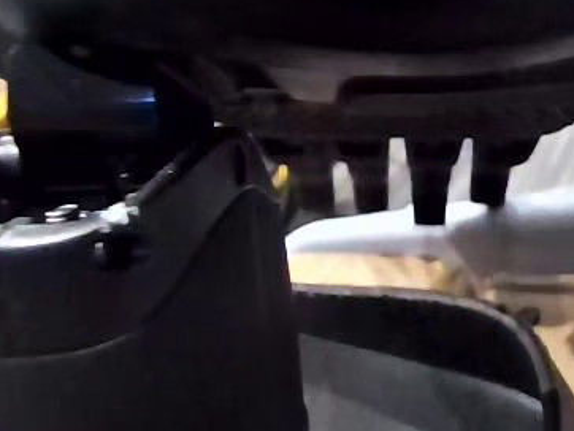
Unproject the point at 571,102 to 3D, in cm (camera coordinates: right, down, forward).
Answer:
(3.9, -1.6, 6.1)

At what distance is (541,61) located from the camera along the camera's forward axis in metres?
0.05

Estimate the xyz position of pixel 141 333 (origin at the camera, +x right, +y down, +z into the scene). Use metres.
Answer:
(-0.014, 0.012, 0.050)

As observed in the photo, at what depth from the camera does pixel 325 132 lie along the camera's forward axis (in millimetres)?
67

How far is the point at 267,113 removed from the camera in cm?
6.7

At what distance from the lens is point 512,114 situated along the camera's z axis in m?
0.06

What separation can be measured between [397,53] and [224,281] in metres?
0.03

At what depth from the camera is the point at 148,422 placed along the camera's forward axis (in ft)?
0.17

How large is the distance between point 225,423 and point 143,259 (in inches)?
0.89

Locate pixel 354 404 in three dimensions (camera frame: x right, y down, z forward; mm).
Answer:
(18, 51, 127)

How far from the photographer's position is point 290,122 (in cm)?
6.7

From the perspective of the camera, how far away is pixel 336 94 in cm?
6.1

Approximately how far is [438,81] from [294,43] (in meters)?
0.02

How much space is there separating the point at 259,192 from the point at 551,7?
41 mm

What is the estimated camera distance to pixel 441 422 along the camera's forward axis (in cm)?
11.3

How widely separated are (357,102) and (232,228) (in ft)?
0.07

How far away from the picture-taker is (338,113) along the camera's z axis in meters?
0.07
